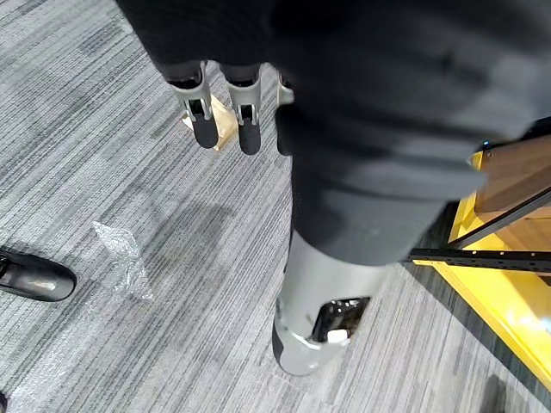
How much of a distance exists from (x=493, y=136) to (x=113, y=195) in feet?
2.188

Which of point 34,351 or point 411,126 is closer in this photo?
point 411,126

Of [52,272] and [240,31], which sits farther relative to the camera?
[52,272]

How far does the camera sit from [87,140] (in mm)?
578

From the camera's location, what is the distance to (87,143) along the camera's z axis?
577 mm

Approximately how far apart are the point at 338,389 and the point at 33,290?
717mm

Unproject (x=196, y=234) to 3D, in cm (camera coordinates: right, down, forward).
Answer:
(-20.9, 5.0, 62.6)

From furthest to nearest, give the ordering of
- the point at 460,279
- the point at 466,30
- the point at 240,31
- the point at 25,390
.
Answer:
the point at 460,279
the point at 25,390
the point at 240,31
the point at 466,30

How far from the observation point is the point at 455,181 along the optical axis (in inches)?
2.61

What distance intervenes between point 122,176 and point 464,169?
669 millimetres

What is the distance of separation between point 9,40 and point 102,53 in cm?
18.7

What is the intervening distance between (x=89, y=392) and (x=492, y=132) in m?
0.709

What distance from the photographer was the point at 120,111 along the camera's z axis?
24.23 inches

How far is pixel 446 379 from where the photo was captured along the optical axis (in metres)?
0.883

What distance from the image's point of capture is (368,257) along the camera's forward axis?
84 millimetres

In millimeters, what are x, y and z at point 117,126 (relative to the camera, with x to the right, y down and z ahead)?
(-387, -205, 607)

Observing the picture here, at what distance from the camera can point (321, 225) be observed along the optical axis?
8.2 cm

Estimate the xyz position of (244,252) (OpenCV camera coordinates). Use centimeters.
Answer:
(-9.9, 9.9, 66.6)

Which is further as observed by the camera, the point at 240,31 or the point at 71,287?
the point at 71,287

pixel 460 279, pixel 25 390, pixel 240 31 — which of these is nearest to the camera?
pixel 240 31

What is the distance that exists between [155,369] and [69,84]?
66.1 centimetres

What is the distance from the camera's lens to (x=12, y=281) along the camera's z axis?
47.1 centimetres

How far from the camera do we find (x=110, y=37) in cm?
64.6
